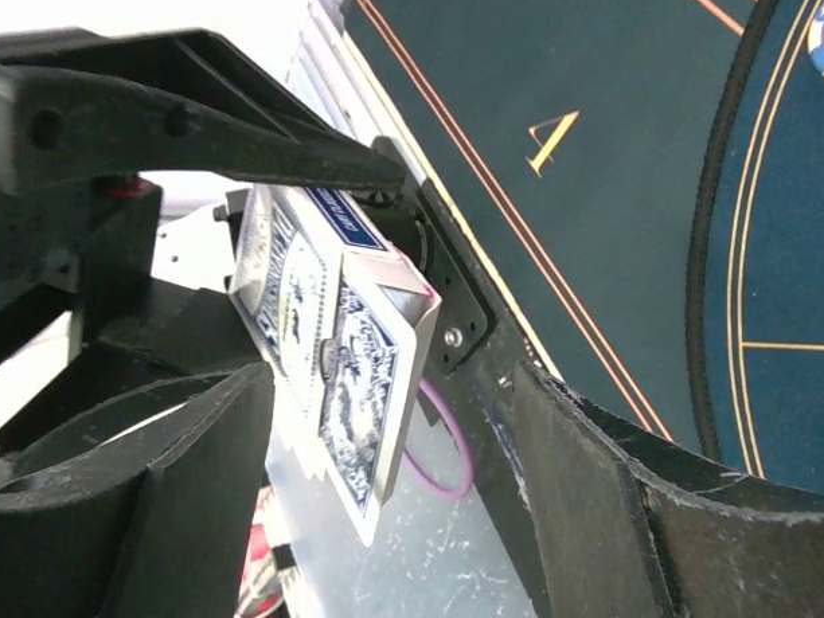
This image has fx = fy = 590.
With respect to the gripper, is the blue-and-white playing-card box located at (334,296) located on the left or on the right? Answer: Left
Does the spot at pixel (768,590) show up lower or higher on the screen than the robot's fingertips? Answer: Lower
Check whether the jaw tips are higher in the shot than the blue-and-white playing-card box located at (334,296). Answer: No
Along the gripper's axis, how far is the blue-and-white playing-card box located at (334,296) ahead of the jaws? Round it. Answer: 2 cm
